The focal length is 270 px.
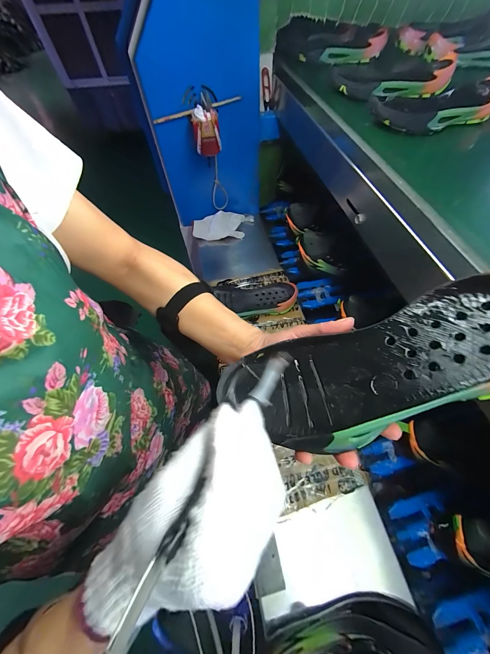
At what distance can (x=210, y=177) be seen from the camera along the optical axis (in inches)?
30.81

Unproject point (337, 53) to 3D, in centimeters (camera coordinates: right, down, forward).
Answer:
(24.9, -73.0, 63.0)

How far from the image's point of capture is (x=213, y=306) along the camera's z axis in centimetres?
34.0

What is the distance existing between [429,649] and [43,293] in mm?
637

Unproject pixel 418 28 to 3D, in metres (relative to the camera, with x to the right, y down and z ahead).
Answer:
(0.460, -0.788, 0.612)

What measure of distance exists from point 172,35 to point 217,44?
11.0cm

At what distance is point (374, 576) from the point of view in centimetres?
47.4

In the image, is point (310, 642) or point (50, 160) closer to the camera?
point (50, 160)

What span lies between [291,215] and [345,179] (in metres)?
0.424

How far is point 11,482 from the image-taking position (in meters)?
0.168

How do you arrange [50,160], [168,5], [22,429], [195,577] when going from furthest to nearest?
[168,5] > [50,160] > [22,429] > [195,577]

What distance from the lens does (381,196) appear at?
0.354 meters

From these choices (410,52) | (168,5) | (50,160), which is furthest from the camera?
(410,52)

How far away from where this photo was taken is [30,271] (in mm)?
180

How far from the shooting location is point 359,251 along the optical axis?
68.3cm

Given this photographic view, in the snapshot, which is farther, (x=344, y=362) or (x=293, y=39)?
(x=293, y=39)

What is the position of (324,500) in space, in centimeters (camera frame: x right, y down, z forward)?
(15.0, 31.3, 51.3)

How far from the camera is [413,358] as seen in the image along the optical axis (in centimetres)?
21.2

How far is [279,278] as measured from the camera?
2.517 ft

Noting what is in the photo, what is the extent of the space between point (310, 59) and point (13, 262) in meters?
0.915

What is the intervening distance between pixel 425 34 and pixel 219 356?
1004mm

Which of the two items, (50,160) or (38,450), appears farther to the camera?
(50,160)

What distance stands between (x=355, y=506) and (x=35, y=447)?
534 millimetres
